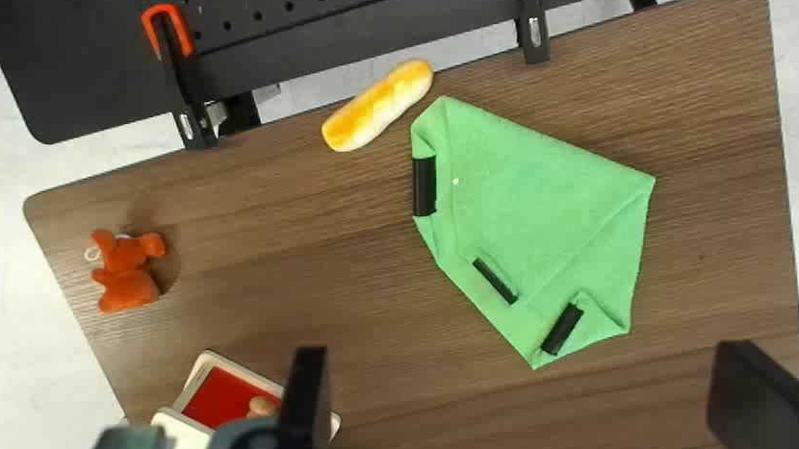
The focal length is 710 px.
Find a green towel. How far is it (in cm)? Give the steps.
Position in the image: (539, 216)
Edges: (423, 206), (635, 289)
Size in pixels = sqrt((635 - 423)^2 + (289 - 206)^2) = 228 px
Physical size: about 18.7 cm
Distance = focal length * physical size / size in pixels = 710 * 18.7 / 228 = 58.2 cm
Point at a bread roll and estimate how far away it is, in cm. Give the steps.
Position in the image: (377, 106)
Edges: (327, 146), (431, 68)
Size in pixels = sqrt((431 - 327)^2 + (146 - 68)^2) = 130 px
Physical size: about 10.4 cm
Distance = focal length * physical size / size in pixels = 710 * 10.4 / 130 = 56.8 cm
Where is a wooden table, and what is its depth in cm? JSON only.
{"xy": [288, 227], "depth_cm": 62.0}
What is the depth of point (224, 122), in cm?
60.7
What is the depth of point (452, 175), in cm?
57.3
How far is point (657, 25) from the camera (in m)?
0.512
